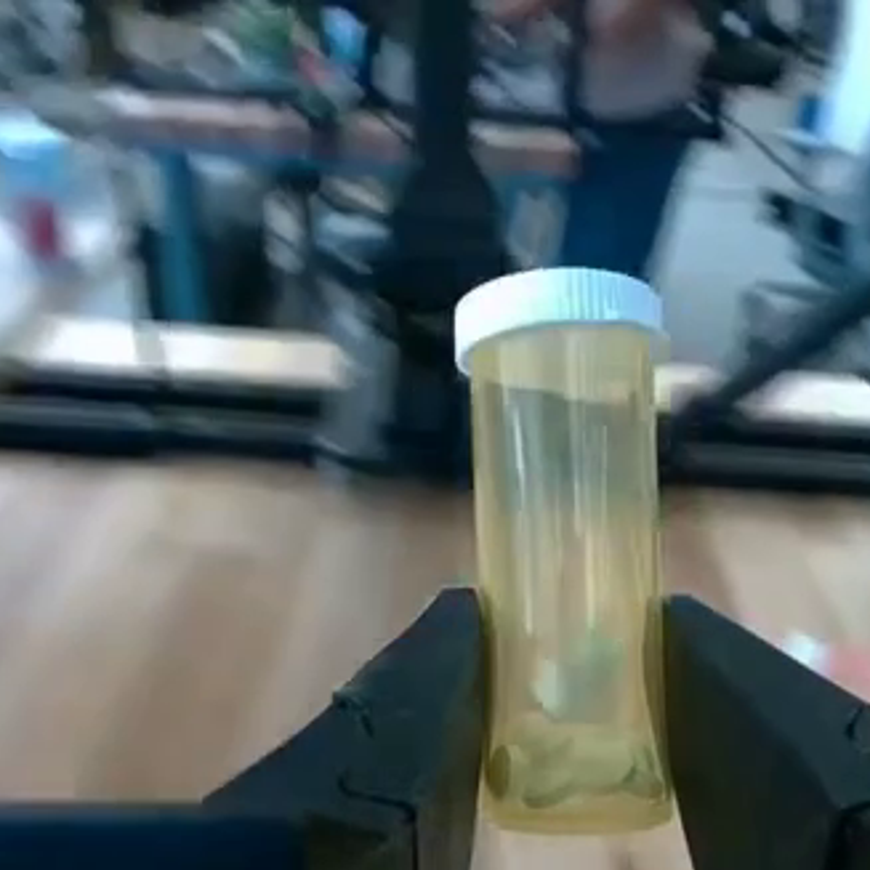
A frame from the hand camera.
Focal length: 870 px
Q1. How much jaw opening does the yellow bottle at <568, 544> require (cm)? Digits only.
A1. 2.1

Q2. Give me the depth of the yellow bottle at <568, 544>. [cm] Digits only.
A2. 10.1

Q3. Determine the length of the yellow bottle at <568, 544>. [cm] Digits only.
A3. 6.5

